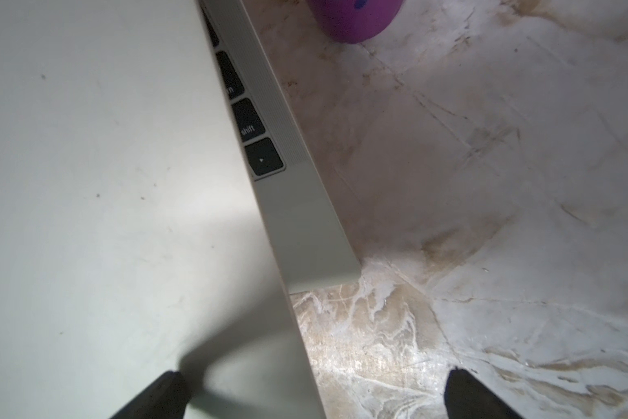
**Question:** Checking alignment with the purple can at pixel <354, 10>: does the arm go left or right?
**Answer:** Right

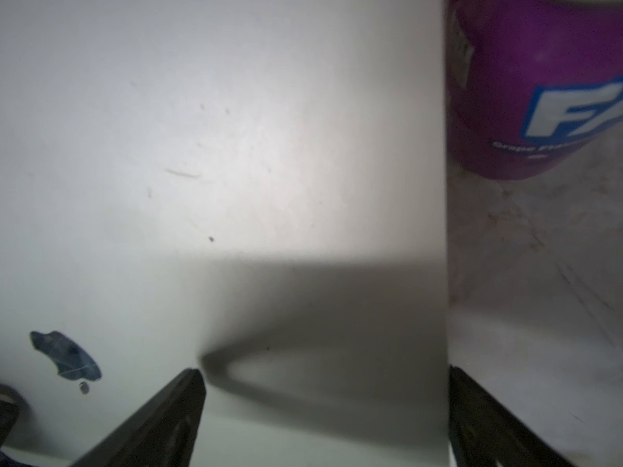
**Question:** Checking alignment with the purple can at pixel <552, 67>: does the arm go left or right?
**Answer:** Right

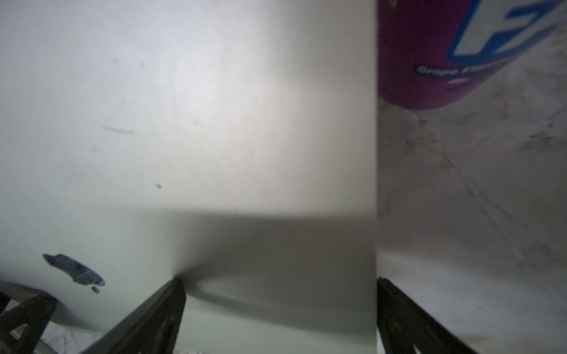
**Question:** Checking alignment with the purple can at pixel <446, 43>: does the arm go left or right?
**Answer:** Right

